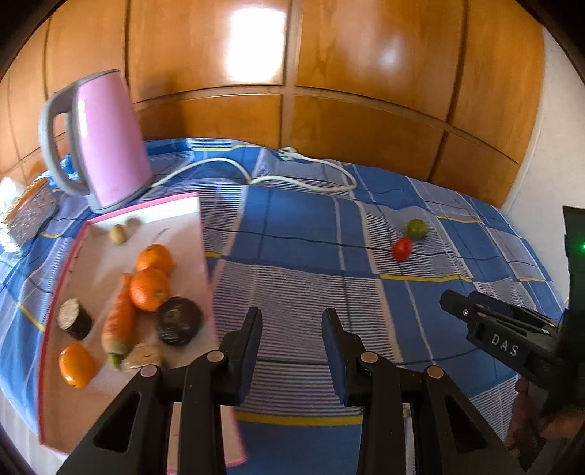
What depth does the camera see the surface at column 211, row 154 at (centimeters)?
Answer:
I'd say 42.2 cm.
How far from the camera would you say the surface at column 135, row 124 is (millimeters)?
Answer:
Close to 259 mm.
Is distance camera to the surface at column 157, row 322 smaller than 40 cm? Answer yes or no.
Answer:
yes
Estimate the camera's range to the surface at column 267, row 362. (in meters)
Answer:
It's roughly 0.159 m from the lens.
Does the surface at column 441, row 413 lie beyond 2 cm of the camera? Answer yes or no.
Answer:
yes
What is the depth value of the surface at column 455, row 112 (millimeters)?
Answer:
That's 339 mm.
